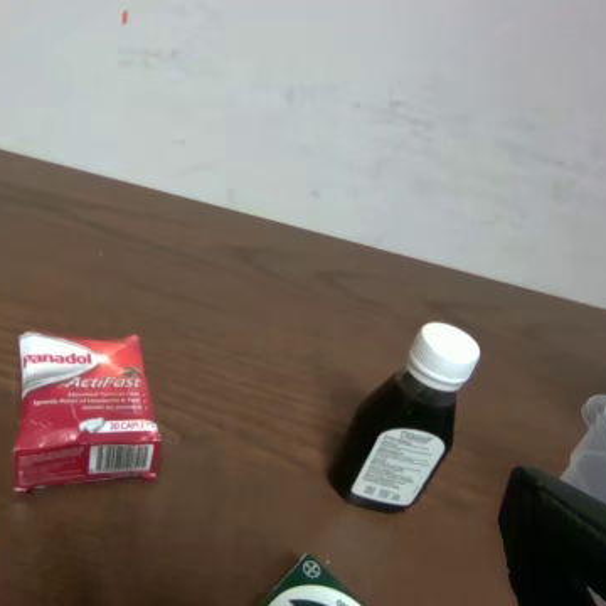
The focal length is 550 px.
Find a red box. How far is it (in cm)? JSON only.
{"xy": [88, 440], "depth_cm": 26.5}
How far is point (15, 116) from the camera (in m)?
0.603
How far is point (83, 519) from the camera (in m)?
0.266
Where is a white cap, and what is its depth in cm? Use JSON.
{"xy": [445, 354], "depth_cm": 25.5}
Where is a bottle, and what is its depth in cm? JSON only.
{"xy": [399, 438], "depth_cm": 27.7}
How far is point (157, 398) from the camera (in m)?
0.345
